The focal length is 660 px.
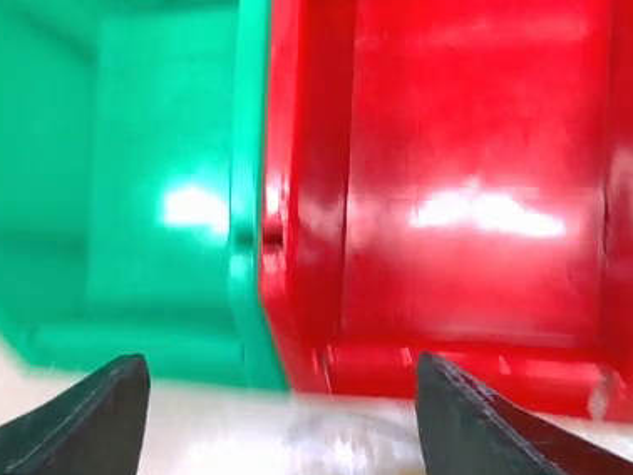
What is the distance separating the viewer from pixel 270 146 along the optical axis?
0.675 feet

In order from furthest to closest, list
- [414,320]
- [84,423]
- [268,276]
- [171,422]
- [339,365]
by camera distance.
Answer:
[171,422] → [414,320] → [339,365] → [268,276] → [84,423]

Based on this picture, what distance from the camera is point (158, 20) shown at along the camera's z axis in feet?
1.00

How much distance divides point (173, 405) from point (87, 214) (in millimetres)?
96

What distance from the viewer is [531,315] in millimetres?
255

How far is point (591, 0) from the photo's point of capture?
0.26m

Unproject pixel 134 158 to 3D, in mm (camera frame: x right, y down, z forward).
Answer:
(-83, -36, 302)

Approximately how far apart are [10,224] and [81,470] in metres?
0.18

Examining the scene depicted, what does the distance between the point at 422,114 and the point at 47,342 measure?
17.7 cm

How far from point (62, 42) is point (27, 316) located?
11.8cm

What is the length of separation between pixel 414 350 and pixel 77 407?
0.470ft

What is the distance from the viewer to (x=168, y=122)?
30.0 cm

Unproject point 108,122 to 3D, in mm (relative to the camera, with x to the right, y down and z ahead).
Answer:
(-97, -53, 306)

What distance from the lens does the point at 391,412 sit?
0.875 ft

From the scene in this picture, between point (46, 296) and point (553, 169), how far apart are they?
21.1cm

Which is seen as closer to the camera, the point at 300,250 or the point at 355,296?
the point at 300,250

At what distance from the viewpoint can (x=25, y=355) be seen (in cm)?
26.3

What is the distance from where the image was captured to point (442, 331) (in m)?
0.26

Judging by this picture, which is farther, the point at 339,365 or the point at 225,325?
the point at 225,325

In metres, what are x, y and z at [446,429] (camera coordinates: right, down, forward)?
(0.024, 0.035, 0.119)

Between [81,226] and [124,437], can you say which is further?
[81,226]

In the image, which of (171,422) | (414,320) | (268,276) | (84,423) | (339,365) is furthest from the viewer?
(171,422)

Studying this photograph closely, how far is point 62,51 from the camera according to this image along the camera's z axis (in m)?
0.28
